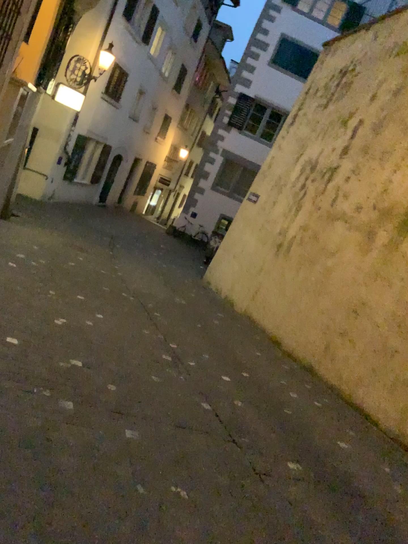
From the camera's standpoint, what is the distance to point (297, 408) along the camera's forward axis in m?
4.84

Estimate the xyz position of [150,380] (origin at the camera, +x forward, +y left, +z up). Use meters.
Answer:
(3.96, 0.46, -1.00)

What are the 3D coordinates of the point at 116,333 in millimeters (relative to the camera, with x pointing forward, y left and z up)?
(4895, 935, -729)

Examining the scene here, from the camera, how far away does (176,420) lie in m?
3.36

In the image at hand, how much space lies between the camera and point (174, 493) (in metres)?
2.40

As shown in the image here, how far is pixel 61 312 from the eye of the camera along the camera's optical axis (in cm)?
467

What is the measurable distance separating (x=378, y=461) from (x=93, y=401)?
2752 mm

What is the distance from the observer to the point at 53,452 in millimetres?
2262

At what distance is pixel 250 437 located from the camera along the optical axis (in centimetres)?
361

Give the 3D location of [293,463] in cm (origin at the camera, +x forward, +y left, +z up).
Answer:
(342, -68, -149)

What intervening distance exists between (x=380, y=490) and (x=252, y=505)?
1429mm

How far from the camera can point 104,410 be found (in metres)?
2.99

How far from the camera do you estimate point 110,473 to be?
231cm

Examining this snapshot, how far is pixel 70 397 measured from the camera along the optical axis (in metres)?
2.94
